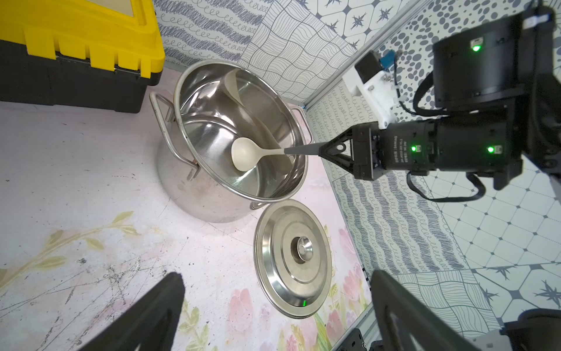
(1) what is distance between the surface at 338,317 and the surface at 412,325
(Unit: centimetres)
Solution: About 56.1 cm apart.
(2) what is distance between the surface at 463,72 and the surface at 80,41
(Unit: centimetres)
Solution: About 41.1 cm apart.
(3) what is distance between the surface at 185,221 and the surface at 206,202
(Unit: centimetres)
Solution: About 9.1 cm apart.
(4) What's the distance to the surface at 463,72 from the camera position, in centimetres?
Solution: It's 17.2 cm away.
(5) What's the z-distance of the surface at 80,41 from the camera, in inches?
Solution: It's roughly 9.3 in from the lens.
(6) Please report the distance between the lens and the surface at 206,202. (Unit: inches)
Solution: Its depth is about 12.7 in.
